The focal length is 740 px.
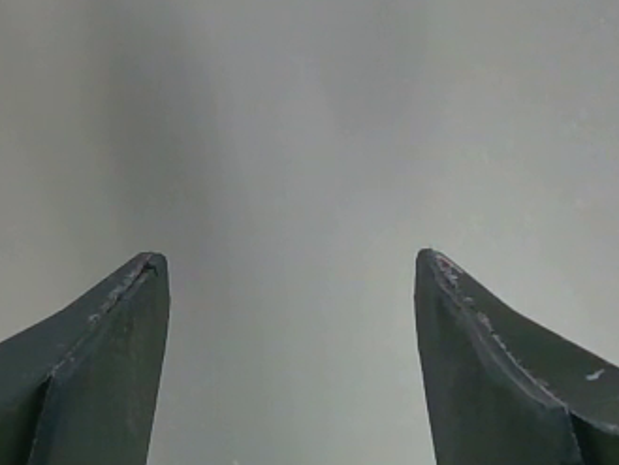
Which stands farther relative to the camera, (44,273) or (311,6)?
(44,273)

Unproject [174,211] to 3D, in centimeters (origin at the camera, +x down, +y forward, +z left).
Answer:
(-0.7, 25.8, 4.8)

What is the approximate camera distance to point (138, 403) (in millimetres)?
123

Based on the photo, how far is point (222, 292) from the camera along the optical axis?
0.869 feet

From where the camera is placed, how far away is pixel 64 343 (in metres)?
0.097

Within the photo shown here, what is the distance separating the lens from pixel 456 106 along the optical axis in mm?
247

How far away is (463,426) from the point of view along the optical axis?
109 mm

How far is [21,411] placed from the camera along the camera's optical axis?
0.243 ft

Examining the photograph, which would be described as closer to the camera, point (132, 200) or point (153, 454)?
point (132, 200)

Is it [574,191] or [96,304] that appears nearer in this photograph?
[96,304]

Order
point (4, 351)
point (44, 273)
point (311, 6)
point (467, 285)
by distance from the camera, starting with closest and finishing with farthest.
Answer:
1. point (4, 351)
2. point (467, 285)
3. point (311, 6)
4. point (44, 273)

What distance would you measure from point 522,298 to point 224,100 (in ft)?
0.409

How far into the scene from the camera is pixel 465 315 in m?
0.110

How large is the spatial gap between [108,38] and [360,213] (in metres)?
0.106

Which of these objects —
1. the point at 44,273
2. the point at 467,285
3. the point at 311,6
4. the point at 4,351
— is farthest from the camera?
the point at 44,273

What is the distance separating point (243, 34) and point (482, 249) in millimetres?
111

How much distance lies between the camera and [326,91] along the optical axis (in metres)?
0.247

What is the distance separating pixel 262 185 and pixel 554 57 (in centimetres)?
10.7

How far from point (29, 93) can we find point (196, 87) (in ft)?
0.194

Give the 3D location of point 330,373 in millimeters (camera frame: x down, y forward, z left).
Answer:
(51, 271, -7)

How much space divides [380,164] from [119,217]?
0.308 ft

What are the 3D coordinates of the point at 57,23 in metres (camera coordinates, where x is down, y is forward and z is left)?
(-0.072, 0.244, 0.087)

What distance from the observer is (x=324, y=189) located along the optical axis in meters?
0.255
